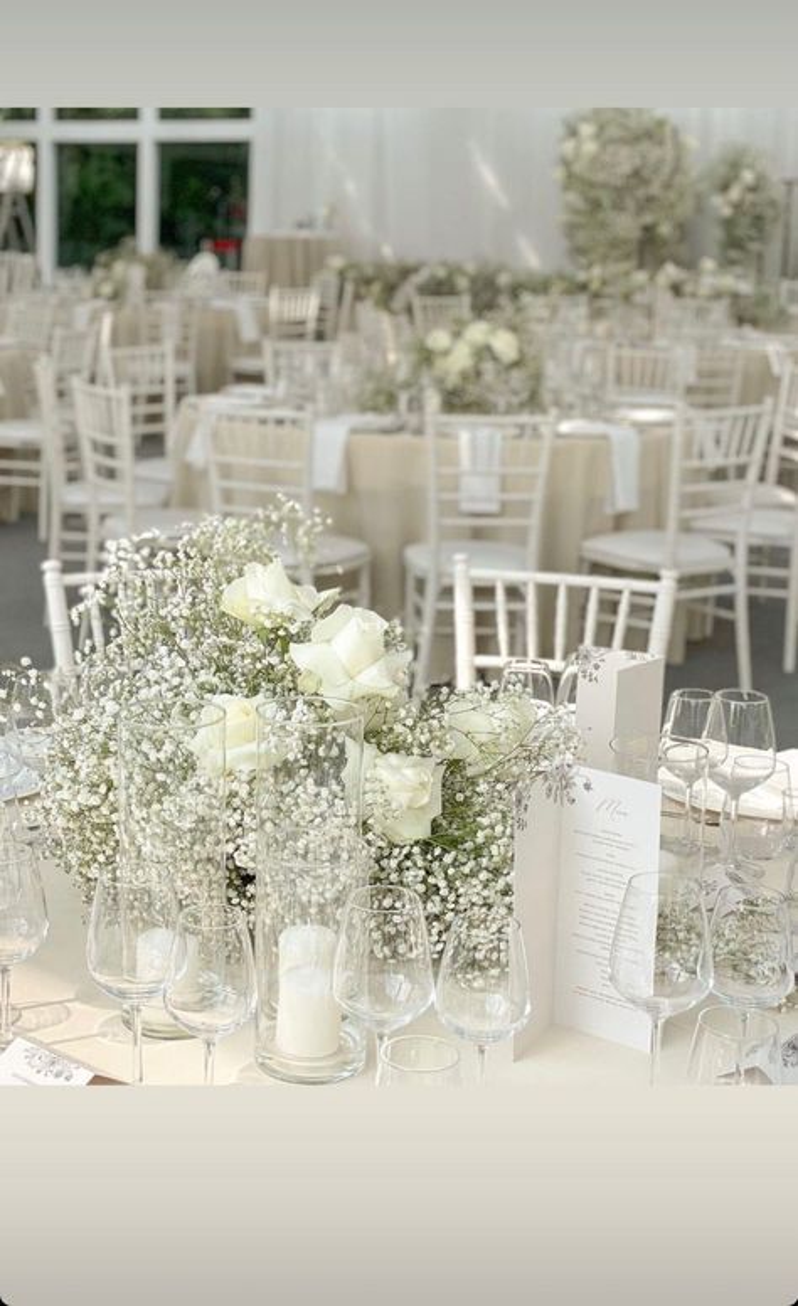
### How far is the white flower bouquet at pixel (x=300, y=667) located from the wine glass at pixel (x=132, y=944)? Reply in plain English.
roughly 0.32 metres

### Longest side of the glass cylinder vase at pixel (x=305, y=889) — how long? Reply in plain English.
0.33 metres.

### What would you say the width of the white flower bouquet at pixel (x=300, y=667) is? Reply in plain English.
It measures about 0.47 metres.

### Please check if the wine glass at pixel (x=132, y=944)'s width goes beyond 0.035 metres.
yes

### Does the glass cylinder vase at pixel (x=305, y=889) measure less than 0.22 metres from side to side?
yes

